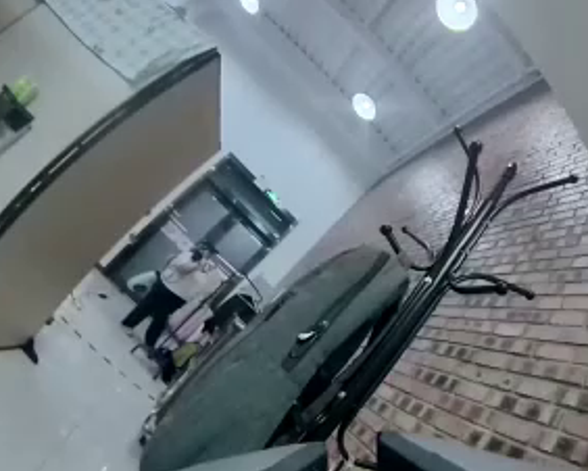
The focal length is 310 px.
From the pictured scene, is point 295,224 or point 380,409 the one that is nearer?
point 380,409

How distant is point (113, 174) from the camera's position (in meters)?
1.242

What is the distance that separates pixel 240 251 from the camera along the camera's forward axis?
15.857ft

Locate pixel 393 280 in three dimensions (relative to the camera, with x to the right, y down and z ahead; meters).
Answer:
(0.120, 0.053, 0.366)

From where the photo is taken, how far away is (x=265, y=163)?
494.1cm

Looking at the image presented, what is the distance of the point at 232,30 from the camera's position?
14.747 feet

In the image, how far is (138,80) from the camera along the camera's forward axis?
3.425ft

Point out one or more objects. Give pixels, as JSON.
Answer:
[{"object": "bag", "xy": [274, 351]}]

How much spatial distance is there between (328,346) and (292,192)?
4.711 meters

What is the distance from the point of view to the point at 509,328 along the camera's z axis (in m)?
0.797

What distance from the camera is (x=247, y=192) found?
5001 millimetres

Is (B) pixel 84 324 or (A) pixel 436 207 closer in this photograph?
(A) pixel 436 207

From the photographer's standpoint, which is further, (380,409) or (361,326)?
(380,409)

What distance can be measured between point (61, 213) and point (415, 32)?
4305 mm

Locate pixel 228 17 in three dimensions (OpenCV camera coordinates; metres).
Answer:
(-1.064, -3.289, 4.460)

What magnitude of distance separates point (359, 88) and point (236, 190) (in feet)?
8.101

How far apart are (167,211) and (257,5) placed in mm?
3384

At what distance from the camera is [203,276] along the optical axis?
426.6 cm
